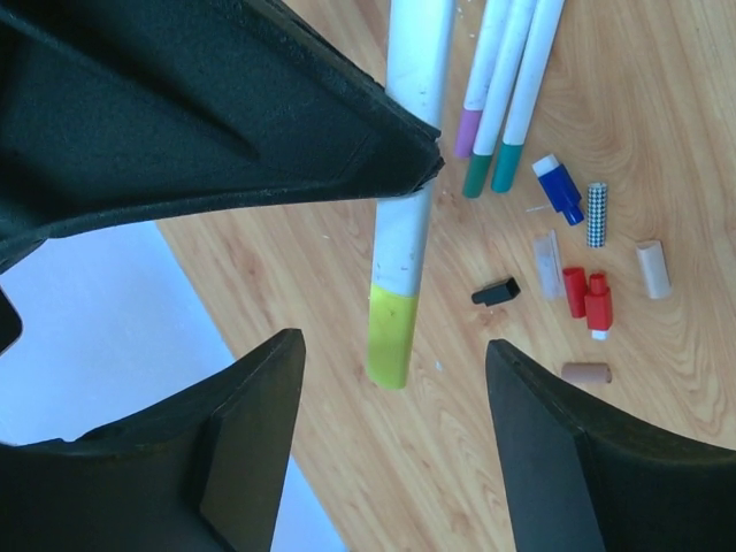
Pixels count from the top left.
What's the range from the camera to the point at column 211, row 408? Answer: 87mm.
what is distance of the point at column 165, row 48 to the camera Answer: 90mm.
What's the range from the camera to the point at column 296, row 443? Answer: 663mm.
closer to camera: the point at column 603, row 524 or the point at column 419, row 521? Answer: The point at column 603, row 524.
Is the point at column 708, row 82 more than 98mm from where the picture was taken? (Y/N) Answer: Y.
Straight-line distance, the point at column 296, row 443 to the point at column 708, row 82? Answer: 600mm.
